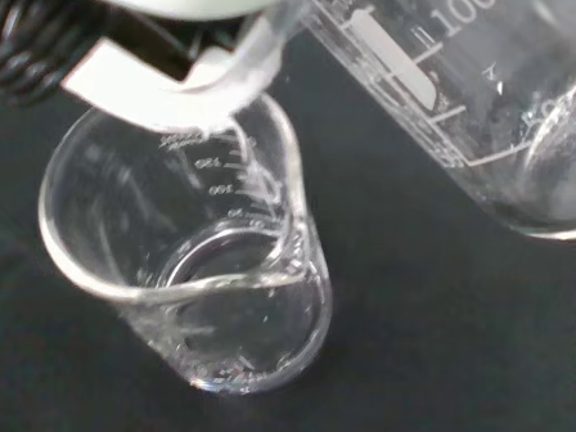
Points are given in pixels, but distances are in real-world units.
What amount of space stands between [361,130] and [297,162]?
0.407 ft

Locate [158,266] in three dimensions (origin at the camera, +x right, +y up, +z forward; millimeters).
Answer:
(-46, -18, 285)

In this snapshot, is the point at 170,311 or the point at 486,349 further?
the point at 486,349

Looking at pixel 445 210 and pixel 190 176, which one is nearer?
pixel 190 176

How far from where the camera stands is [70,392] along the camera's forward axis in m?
0.284

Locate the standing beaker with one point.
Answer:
[198, 274]

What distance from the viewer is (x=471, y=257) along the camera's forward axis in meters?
0.286

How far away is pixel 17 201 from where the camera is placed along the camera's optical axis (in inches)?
12.84

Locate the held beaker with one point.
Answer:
[526,72]

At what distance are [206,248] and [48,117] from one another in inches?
4.01

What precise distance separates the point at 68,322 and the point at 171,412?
5.4cm

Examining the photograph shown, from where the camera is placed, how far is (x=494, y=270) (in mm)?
282

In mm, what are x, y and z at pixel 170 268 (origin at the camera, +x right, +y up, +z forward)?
(-43, -19, 292)

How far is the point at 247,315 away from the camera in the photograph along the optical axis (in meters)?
0.242

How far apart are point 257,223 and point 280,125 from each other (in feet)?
0.298

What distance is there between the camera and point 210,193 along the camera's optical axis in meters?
0.274

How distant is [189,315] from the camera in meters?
0.221

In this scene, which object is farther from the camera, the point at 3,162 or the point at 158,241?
the point at 3,162

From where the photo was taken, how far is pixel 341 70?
335mm
